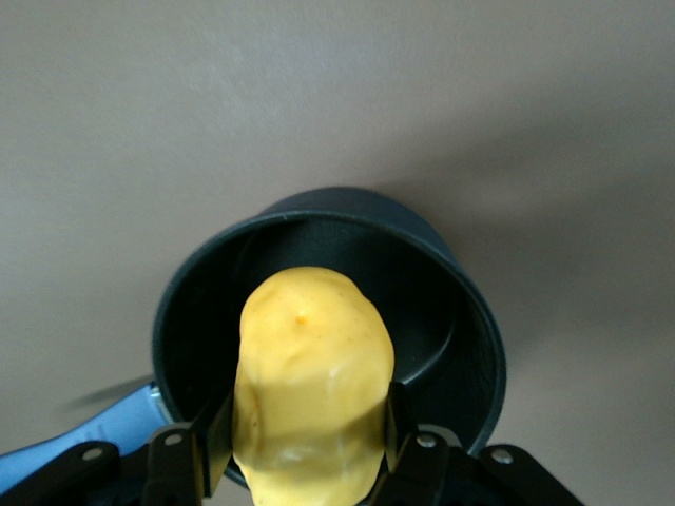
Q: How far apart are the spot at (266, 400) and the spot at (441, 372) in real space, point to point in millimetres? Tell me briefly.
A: Just about 160 millimeters.
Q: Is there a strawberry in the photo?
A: No, there is no strawberry in view.
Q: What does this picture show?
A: A smooth, yellow, potato-like object is between the black jaws of a gripper, above a dark pot with a blue handle on a plain grey surface.
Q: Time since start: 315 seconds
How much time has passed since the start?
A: 315 seconds
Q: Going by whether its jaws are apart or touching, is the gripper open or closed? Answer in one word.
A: Open
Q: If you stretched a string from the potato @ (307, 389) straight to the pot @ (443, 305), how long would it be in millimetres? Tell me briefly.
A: Roughly 155 millimeters.
